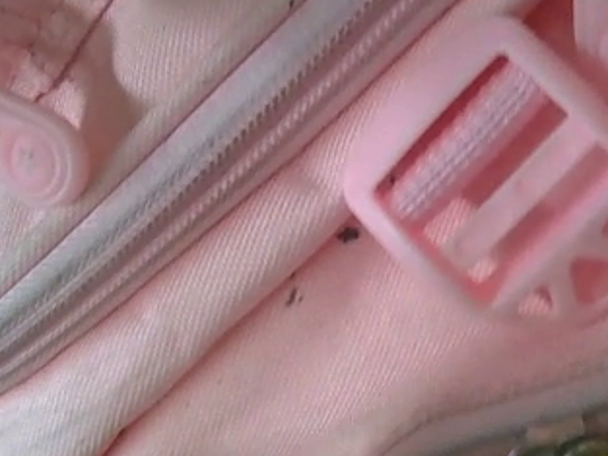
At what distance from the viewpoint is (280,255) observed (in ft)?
0.361

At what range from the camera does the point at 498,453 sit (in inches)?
3.79

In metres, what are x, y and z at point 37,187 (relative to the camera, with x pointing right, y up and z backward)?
(-0.037, 0.006, -0.112)

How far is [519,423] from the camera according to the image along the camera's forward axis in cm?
9.4

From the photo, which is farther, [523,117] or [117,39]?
[117,39]

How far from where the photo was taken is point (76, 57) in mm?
118

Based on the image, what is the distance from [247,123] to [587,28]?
0.148 ft

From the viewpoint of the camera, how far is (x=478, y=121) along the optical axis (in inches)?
3.66

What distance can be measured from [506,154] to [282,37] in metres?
0.033

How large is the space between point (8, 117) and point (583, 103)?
0.077 m

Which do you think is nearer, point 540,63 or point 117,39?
point 540,63

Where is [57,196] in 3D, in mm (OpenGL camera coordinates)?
(-34, 4, -112)

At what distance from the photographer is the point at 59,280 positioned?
0.118 metres

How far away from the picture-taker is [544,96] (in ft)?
0.295

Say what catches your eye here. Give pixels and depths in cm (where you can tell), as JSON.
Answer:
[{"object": "pink buckle", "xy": [509, 202]}, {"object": "backpack", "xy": [257, 328], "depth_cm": 11.7}]

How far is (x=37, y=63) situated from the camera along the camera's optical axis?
0.394 ft
